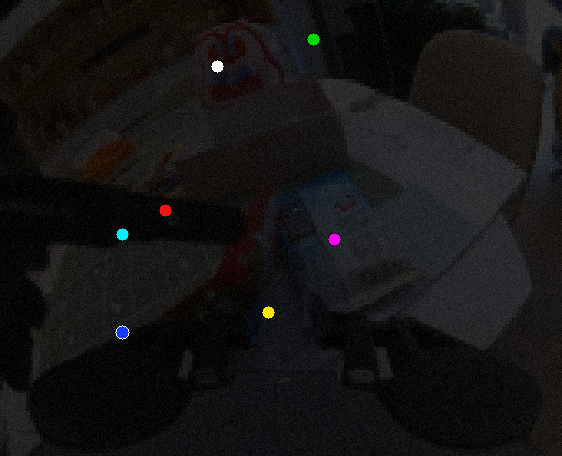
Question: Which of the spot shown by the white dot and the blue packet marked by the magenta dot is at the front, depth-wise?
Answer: The blue packet marked by the magenta dot.

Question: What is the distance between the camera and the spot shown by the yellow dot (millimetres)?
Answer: 196 mm.

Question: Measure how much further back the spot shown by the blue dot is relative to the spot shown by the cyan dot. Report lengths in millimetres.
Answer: 149 mm.

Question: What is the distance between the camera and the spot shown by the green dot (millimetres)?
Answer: 2529 mm.

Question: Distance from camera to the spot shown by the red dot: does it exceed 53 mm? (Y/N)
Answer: Y.

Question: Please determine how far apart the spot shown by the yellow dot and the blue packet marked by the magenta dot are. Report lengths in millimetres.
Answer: 77 mm.

